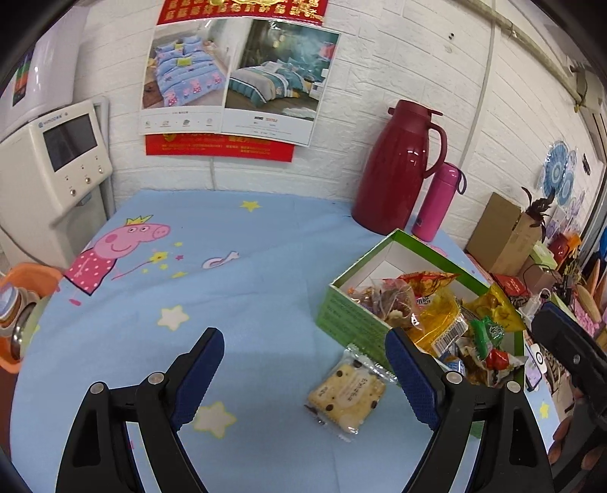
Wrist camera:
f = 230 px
Point [283, 262] lies at roughly 14.1 in from the camera.
For the green-rimmed cardboard box at [352, 321] versus point [123, 201], the deeper object is point [123, 201].
The camera sees point [413, 112] at a depth of 13.7 in.
